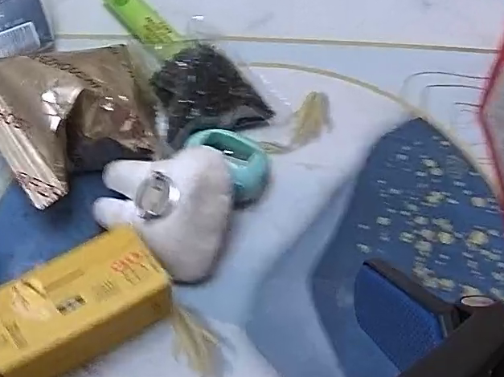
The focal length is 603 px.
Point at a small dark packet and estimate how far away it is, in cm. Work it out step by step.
Pixel: (208, 86)
Opposite edges: (155, 102), (248, 77)
Size in the image = √((248 − 155)² + (102 − 77)²) = 96 px
Physical size ≈ 4.7 cm
Depth = focal length × physical size / size in the image = 603 × 4.7 / 96 = 29.5 cm
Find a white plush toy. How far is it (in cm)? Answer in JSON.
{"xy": [188, 209], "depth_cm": 23.0}
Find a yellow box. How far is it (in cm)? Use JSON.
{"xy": [76, 322], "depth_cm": 20.0}
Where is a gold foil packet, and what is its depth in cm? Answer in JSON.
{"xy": [60, 110], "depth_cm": 24.9}
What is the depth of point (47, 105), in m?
0.25
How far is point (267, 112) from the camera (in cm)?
28.7
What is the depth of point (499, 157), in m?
0.26
